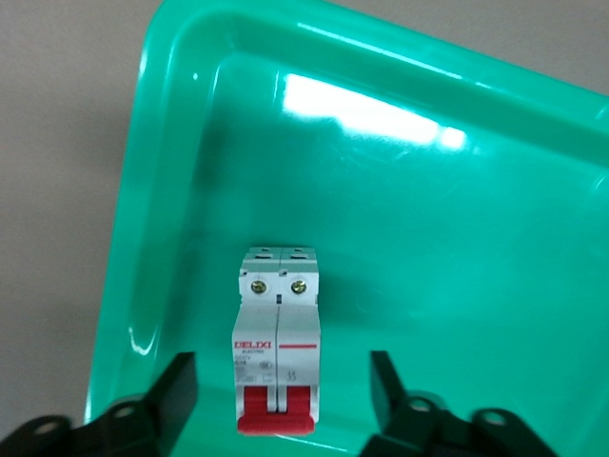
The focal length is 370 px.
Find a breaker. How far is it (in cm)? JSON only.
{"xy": [278, 332], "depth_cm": 14.7}
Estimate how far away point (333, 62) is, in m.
0.166
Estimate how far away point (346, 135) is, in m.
0.185
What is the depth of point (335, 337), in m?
0.216
